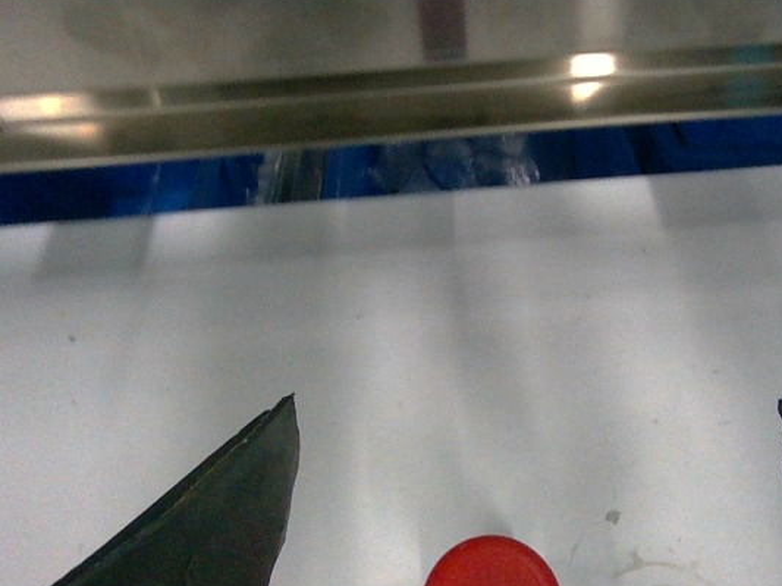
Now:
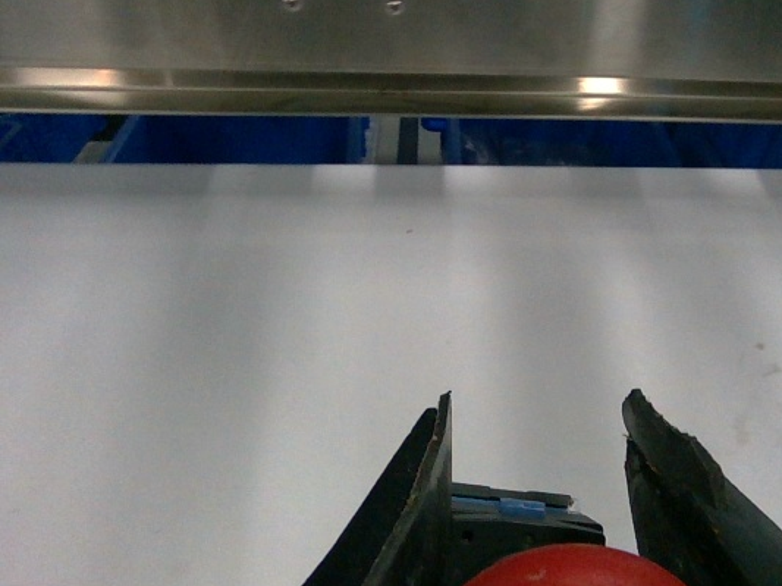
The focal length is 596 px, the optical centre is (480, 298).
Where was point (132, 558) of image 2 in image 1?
out of view
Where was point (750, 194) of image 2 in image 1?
[635, 223]
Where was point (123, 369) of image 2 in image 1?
out of view
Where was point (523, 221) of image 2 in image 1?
[255, 304]
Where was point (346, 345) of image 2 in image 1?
out of view
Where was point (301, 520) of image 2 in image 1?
out of view
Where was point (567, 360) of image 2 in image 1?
hidden
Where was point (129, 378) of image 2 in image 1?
out of view
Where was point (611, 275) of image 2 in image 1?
[377, 393]
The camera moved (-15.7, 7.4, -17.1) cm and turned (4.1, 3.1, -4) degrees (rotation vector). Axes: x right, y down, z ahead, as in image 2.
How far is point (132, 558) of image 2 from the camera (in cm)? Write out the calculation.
In image 1: out of view, so can't triangulate
Depth ~ 29.9 cm
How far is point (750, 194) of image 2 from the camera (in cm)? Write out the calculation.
In image 1: (635, 223)
Lens distortion: small
Corrected for the turn = (635, 223) rotated by (-4.1, -3.1, 4) degrees = (604, 276)
Shift in x = 604 - 750 = -146 px
Pixels from centre = 604 - 480 = 124 px
Depth = (focal length * move right - pixels from centre * move ahead) / shift = (596 * (-15.7) - 124 * (-17.1)) / (-146) = (-9357.2 - (-2120.4)) / (-146) = -7236.8 / (-146) = 49.6 cm
